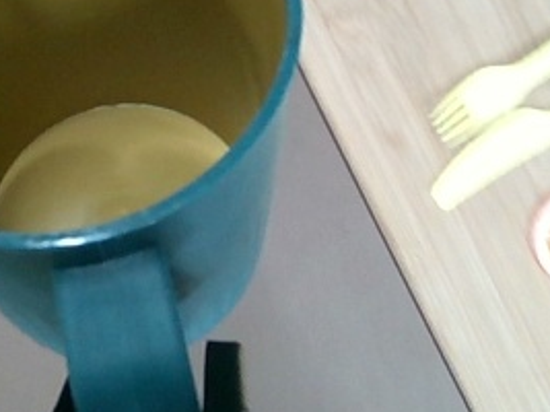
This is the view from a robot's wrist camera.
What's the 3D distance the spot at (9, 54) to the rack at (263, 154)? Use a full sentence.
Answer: This photo doesn't show any rack.
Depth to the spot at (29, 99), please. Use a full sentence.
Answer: The spot at (29, 99) lies at roughly 19.9 cm from the camera.
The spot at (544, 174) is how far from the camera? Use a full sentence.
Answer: The camera sees the spot at (544, 174) at a depth of 46.8 cm.
